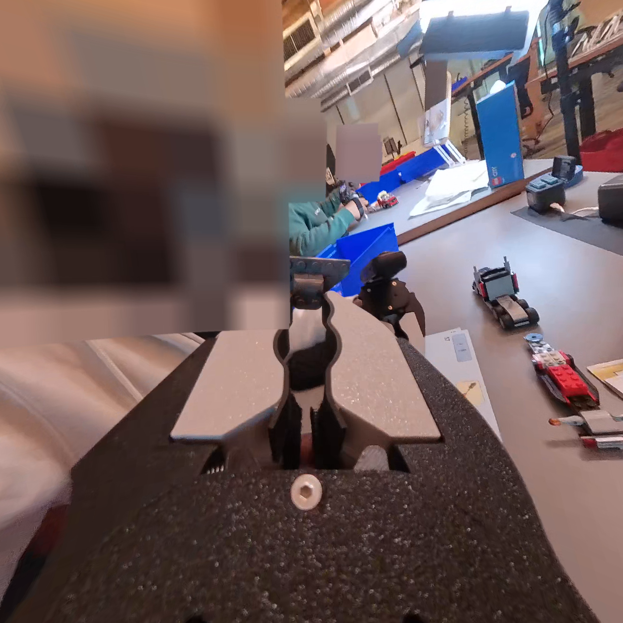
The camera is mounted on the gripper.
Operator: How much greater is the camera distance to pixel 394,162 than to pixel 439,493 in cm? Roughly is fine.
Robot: 180 cm.
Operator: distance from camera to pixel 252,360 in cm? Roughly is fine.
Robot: 9 cm.
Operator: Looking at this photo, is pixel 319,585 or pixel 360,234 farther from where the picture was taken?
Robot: Pixel 360,234.
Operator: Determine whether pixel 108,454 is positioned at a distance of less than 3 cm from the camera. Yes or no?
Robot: No.
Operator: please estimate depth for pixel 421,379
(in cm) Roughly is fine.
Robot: 8 cm.
